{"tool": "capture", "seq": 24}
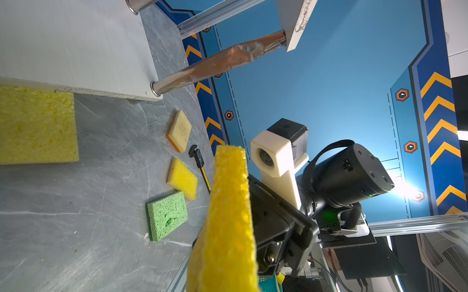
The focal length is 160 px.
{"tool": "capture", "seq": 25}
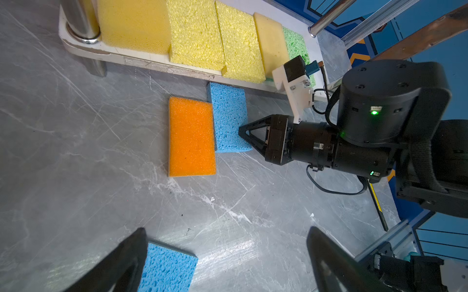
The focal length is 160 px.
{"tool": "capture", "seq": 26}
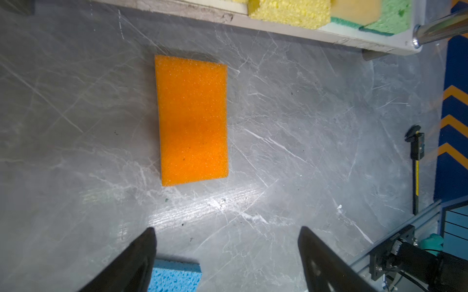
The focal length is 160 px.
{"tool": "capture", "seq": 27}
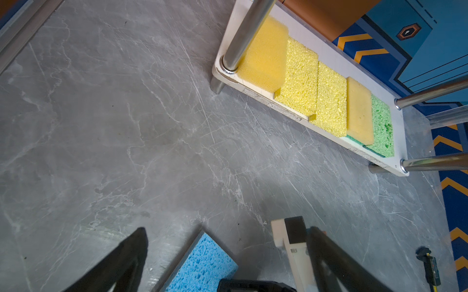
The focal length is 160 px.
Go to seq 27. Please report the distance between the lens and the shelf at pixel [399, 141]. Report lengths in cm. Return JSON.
{"answer_cm": 39.4}
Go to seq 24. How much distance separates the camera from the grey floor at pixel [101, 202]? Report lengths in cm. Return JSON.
{"answer_cm": 25.9}
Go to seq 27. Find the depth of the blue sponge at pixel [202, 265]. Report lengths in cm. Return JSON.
{"answer_cm": 22.2}
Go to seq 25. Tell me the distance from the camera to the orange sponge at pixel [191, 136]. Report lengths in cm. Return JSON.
{"answer_cm": 25.2}
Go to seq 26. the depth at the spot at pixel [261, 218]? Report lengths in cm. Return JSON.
{"answer_cm": 23.6}
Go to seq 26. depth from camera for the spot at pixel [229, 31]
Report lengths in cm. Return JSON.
{"answer_cm": 19.2}
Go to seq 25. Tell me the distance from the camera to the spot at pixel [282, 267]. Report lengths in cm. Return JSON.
{"answer_cm": 30.0}
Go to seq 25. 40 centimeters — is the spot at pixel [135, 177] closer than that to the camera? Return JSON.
{"answer": true}
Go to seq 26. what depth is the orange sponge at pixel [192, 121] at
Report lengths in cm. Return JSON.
{"answer_cm": 16.4}
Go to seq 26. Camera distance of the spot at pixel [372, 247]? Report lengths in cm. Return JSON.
{"answer_cm": 37.8}
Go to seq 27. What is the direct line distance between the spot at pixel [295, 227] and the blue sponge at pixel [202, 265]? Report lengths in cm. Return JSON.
{"answer_cm": 13.4}
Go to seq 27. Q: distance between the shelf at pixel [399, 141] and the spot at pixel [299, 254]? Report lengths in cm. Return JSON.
{"answer_cm": 40.1}
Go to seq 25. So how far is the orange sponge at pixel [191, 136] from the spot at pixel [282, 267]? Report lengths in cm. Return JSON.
{"answer_cm": 27.7}
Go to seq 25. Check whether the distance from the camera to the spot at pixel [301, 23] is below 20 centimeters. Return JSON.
{"answer": false}
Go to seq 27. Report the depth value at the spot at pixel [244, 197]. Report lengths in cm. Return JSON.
{"answer_cm": 28.0}
